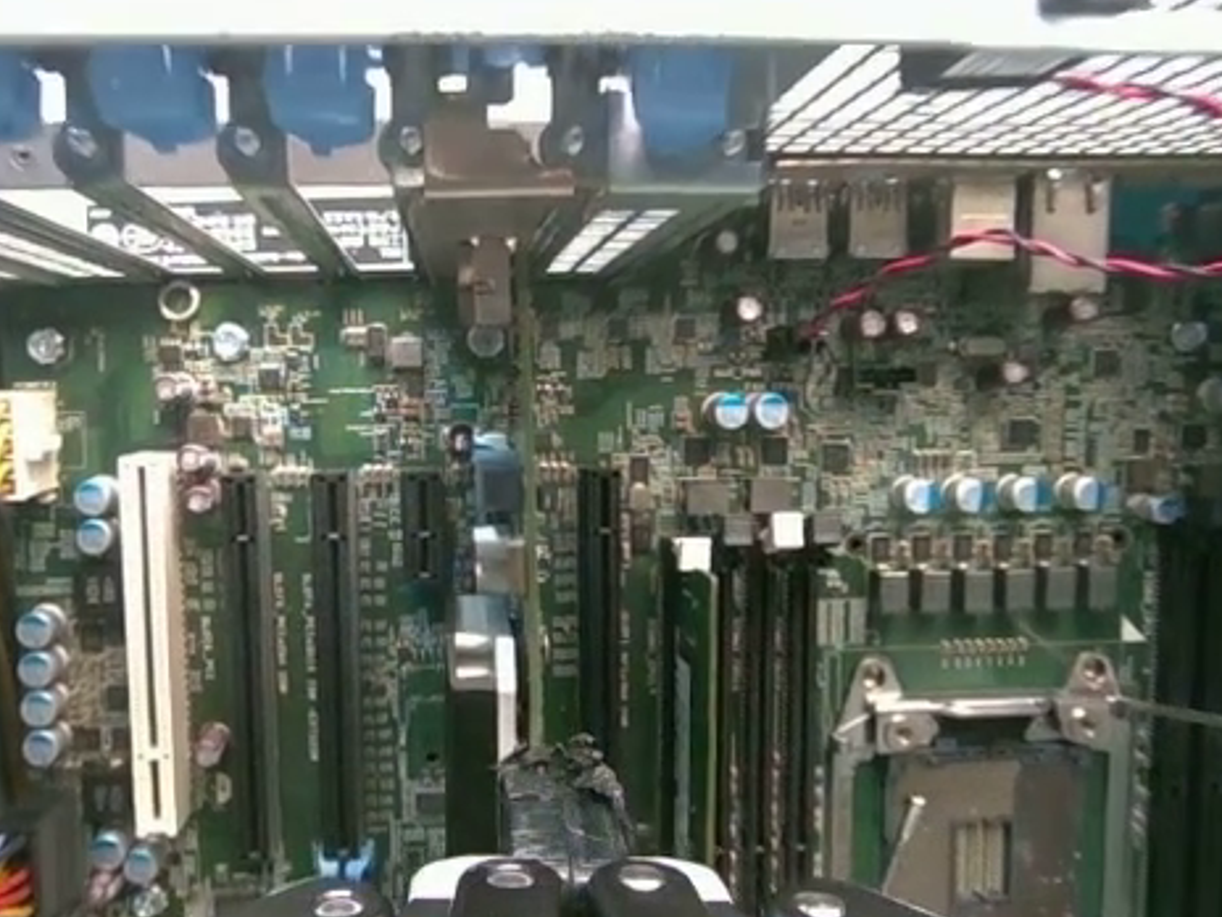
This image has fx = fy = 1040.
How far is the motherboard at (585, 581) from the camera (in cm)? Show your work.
Actual size ≈ 27.4 cm
Edges: (18, 568), (1156, 595)
Size in the image = √((1156 − 18)² + (595 − 568)²) = 1138 px
Depth = focal length × actual size ÷ size in the image = 1040 × 27.4 ÷ 1138 = 25.0 cm
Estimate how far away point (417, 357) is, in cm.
23.9
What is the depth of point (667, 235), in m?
0.176
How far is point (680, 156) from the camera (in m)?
0.132
